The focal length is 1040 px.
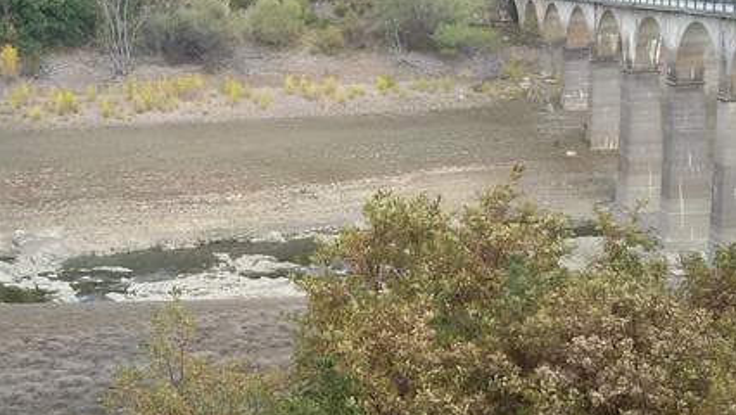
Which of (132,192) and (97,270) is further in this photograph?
(132,192)

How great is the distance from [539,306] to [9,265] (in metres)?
26.0

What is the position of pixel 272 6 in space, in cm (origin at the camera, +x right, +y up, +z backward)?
(-729, 1530, -7856)

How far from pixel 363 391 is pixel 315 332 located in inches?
99.2

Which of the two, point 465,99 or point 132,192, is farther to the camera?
point 465,99

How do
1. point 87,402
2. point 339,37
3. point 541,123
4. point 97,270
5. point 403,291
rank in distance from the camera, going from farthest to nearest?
1. point 339,37
2. point 541,123
3. point 97,270
4. point 87,402
5. point 403,291

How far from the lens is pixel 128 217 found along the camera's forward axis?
42.8m

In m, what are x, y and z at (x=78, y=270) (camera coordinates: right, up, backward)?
(-10.02, -2.18, -35.83)

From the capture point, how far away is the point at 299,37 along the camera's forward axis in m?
79.2

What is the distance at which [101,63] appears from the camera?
74.6 metres

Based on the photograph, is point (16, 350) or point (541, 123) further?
point (541, 123)

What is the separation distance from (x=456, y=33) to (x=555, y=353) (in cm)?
6288

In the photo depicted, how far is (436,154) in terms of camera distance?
176ft

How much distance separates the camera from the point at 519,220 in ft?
61.1

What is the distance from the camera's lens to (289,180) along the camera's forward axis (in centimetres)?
4854

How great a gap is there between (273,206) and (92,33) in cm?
3877

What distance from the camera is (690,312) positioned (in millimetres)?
15375

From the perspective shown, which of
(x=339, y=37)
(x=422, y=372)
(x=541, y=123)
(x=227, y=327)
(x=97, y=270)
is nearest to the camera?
(x=422, y=372)

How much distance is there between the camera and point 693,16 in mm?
41294

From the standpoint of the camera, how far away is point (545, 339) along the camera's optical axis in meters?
13.9

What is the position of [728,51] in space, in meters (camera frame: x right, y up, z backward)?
(13.25, 5.76, -38.46)

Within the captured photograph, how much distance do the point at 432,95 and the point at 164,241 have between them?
110ft

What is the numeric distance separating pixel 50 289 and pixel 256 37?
4710 cm
